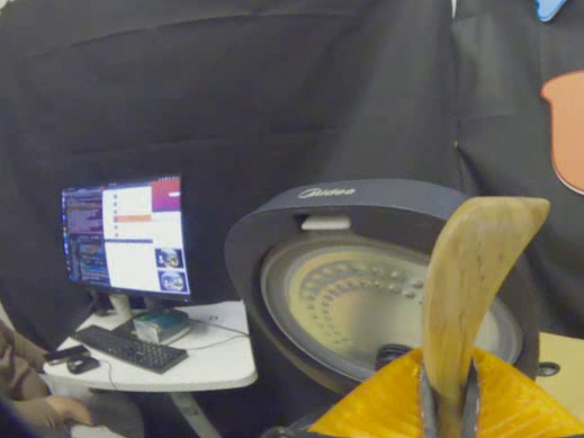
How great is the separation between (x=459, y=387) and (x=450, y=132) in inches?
38.33

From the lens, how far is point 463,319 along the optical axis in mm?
94

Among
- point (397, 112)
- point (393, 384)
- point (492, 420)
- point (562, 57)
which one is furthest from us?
point (397, 112)

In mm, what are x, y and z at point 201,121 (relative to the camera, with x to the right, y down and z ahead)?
(-279, -303, 1017)

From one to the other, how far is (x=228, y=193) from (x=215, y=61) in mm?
428

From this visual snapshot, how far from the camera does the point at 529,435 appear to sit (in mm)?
64

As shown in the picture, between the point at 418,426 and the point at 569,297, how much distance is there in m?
0.765

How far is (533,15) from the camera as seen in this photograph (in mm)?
601

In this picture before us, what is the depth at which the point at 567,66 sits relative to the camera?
54.0 centimetres

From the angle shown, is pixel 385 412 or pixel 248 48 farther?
pixel 248 48

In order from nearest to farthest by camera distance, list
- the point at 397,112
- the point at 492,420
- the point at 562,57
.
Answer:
the point at 492,420
the point at 562,57
the point at 397,112

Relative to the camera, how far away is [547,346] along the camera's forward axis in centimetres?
55.9

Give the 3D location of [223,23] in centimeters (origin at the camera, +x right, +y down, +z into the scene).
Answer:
(-26.7, -62.9, 95.5)

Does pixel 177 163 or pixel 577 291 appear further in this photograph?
pixel 177 163

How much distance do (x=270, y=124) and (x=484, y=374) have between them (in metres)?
0.912

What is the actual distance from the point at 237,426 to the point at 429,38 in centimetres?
141.7

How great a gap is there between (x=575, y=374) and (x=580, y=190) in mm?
414

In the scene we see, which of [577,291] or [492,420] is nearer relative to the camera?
[492,420]

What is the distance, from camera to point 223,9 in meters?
0.950

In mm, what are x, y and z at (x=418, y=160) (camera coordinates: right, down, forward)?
(323, -176, 911)

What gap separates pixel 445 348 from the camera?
96 millimetres

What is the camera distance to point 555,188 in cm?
62.0

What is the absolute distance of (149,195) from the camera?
915 millimetres
